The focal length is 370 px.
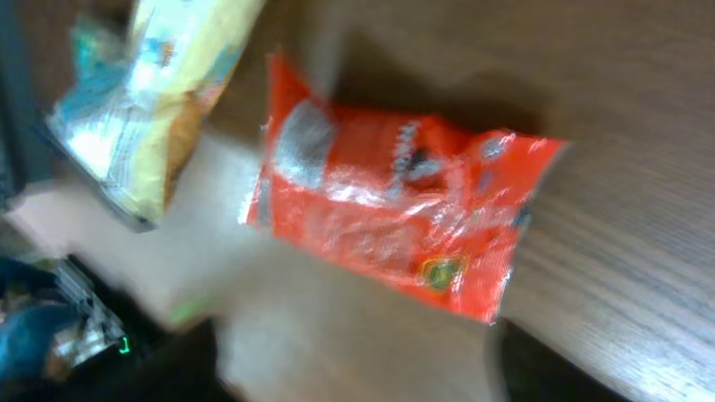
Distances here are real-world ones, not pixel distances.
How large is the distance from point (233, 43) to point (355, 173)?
123 mm

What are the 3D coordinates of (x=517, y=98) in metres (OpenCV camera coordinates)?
(0.073, -0.047, 0.166)

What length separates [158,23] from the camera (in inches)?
8.28

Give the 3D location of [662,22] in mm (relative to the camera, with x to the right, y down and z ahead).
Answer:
(112, -66, 134)

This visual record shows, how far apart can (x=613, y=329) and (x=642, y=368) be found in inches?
0.88

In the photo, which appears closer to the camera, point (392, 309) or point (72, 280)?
point (392, 309)

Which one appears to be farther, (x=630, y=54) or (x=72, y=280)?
(x=72, y=280)

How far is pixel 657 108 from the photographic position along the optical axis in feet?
0.466

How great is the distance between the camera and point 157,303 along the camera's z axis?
0.436 meters

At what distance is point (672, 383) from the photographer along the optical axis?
0.169m

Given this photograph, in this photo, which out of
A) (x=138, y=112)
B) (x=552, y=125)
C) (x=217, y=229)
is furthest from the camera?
(x=217, y=229)

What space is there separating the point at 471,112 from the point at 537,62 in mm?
35

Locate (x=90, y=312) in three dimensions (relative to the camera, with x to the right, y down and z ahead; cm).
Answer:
(-35.6, 14.8, 48.3)

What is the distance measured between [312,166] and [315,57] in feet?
0.261

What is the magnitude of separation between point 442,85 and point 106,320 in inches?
19.83

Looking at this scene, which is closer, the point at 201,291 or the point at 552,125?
the point at 552,125

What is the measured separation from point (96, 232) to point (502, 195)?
0.508 meters

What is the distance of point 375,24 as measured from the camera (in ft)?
0.626

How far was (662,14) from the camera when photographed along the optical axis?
133mm

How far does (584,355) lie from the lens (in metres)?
0.186

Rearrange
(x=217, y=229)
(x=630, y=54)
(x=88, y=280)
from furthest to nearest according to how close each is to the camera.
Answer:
1. (x=88, y=280)
2. (x=217, y=229)
3. (x=630, y=54)

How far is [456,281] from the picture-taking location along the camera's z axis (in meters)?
0.166

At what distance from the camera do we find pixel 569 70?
0.153m
